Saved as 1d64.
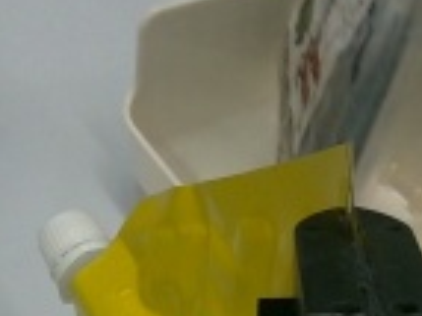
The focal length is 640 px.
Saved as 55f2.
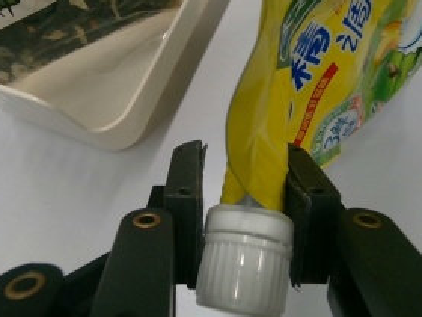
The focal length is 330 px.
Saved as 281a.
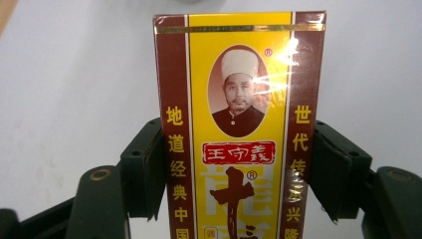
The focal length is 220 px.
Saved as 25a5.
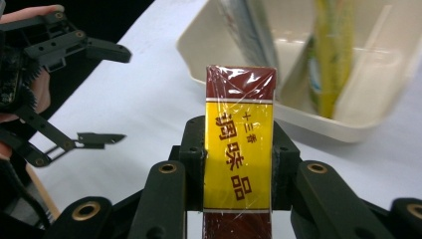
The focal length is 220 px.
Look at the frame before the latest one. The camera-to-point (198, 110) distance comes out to 8.1 centimetres.
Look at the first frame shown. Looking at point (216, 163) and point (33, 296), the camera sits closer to point (33, 296).
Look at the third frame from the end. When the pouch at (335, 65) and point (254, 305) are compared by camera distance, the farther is the pouch at (335, 65).
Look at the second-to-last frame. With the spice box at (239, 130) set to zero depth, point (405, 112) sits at 7.0 centimetres.
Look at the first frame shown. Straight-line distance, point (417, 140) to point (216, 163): 11.2 centimetres.
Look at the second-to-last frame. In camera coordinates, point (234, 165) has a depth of 8.6 centimetres.
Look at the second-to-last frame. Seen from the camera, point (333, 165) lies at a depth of 7.4 centimetres.
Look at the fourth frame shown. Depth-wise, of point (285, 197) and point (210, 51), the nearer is point (285, 197).
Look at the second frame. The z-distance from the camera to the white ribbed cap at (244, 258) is 7.5 centimetres.
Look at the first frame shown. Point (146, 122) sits 34.0 centimetres from the camera.
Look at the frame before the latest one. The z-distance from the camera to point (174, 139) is 8.4 centimetres.
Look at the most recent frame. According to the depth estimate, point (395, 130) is 20.5 centimetres from the camera.
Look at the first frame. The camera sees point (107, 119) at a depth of 38.4 centimetres.
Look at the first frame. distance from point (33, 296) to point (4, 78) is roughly 15.4 centimetres
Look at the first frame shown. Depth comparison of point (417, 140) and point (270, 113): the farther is point (270, 113).
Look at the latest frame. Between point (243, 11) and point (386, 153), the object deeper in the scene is point (386, 153).
